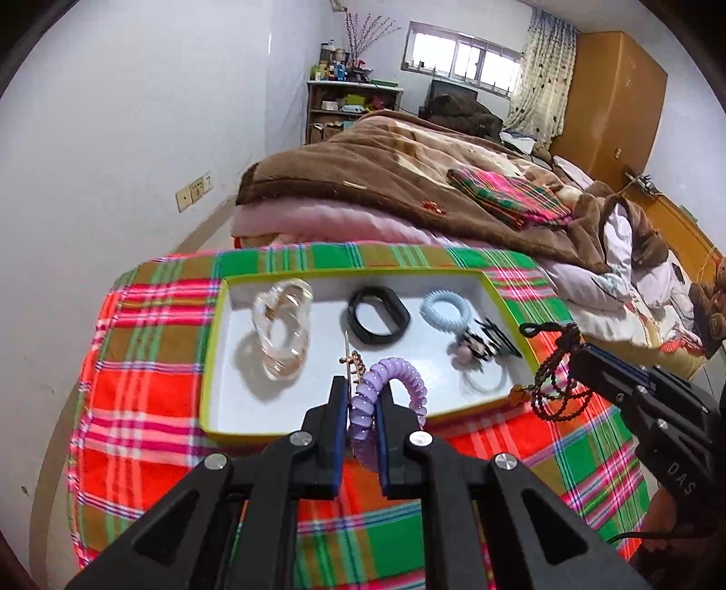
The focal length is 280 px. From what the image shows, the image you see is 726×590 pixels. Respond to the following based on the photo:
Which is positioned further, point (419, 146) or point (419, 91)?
point (419, 91)

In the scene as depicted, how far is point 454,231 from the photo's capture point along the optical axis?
1.570ft

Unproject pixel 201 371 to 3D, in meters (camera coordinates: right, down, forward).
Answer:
(-0.136, 0.051, 0.210)

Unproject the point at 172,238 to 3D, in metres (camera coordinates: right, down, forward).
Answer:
(-0.752, -0.296, 0.922)

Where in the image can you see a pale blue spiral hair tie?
(447, 310)

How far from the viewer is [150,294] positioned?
25.5 cm

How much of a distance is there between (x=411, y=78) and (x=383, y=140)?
6.279 ft

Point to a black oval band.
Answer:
(378, 316)

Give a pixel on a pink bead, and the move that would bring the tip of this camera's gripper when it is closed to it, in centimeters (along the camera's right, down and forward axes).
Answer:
[463, 353], offset (9.6, 0.3, 10.8)

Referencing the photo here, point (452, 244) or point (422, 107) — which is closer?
point (452, 244)

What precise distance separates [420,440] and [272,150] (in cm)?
190.9

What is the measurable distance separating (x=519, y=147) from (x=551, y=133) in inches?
16.70

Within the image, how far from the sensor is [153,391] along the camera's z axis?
18.5 cm

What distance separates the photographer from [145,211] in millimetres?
725

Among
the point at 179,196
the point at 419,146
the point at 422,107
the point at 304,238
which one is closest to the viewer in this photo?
the point at 304,238

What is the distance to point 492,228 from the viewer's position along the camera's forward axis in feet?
1.659

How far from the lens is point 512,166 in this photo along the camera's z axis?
113.6 centimetres

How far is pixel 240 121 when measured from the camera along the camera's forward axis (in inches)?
42.85

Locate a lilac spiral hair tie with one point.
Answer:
(399,385)

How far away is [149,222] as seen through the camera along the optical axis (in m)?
0.767

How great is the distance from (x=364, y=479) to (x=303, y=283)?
6.75 inches
